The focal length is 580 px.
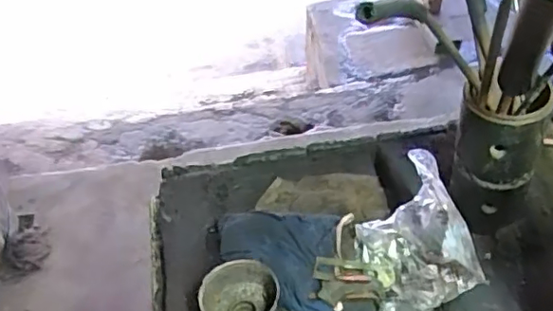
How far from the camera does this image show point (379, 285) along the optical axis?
595 mm

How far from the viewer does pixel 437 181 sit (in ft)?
1.860

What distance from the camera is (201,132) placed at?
98.28 inches

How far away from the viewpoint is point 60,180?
1952 mm

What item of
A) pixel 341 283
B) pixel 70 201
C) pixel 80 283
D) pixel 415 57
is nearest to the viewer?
pixel 341 283

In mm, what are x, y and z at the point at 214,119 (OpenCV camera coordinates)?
(-270, -156, 2525)

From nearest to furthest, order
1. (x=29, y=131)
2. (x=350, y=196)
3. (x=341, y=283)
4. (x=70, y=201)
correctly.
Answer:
(x=341, y=283) → (x=350, y=196) → (x=70, y=201) → (x=29, y=131)

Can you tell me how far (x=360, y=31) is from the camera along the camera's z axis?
2.897 m

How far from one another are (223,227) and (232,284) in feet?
0.270

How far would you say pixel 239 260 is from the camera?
0.602m

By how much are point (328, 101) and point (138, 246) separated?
1.165 metres

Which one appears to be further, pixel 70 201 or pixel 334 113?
pixel 334 113

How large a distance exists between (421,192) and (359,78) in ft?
6.747

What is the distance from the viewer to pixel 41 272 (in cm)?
167.4

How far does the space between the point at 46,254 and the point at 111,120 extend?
3.138ft

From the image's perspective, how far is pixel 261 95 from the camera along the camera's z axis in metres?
2.780

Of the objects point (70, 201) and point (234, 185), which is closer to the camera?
point (234, 185)

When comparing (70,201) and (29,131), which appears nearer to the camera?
(70,201)

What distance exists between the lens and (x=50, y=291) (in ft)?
5.327

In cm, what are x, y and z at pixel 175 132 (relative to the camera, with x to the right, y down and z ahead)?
(-43.5, -10.0, 248.5)

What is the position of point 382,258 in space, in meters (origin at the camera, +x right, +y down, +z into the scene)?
(0.114, 0.111, 0.622)

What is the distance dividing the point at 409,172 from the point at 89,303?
1163mm

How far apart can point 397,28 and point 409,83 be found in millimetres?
320
